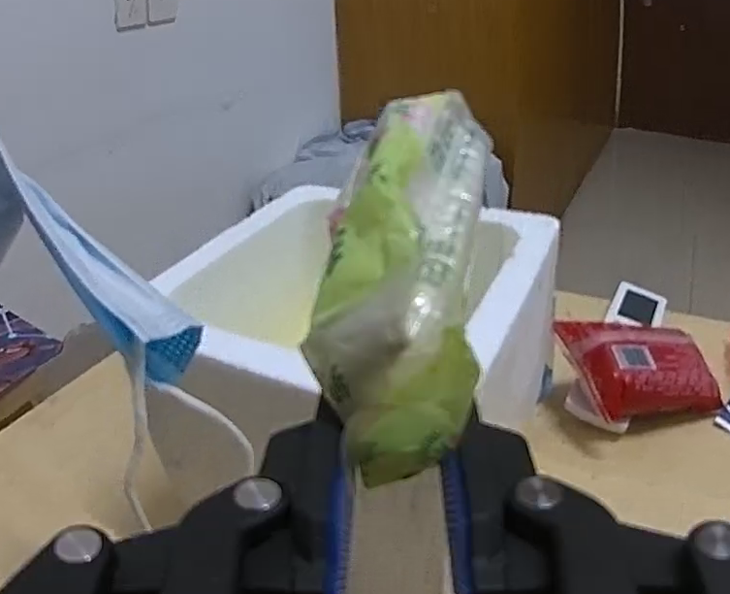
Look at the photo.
[INFO] depth difference (the point at <210, 38> farther than the point at <83, 77>): 26.6cm
[INFO] Euclidean the point at <83, 77>–the point at <422, 324>: 121.1cm
[INFO] distance from camera to the point at <355, 447>: 9.5cm
[INFO] depth to the point at <572, 198>: 270.1cm
